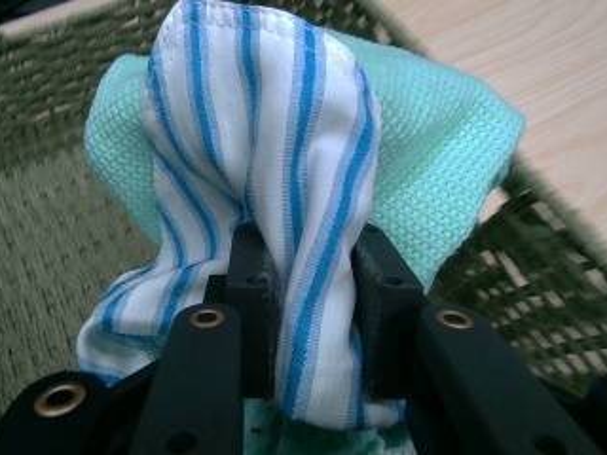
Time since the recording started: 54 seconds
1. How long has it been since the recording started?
It has been 54 seconds since the recording started.
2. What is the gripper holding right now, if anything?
It is holding a white and blue cloth between its black fingers.
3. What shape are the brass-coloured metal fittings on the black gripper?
They are round, like small rings.
4. Camera-to-pixel [42, 97] range?
about 277 mm
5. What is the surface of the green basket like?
It has a woven texture.
6. Estimate the distance between the camera and the mint green cloth at [444, 160].
about 114 mm
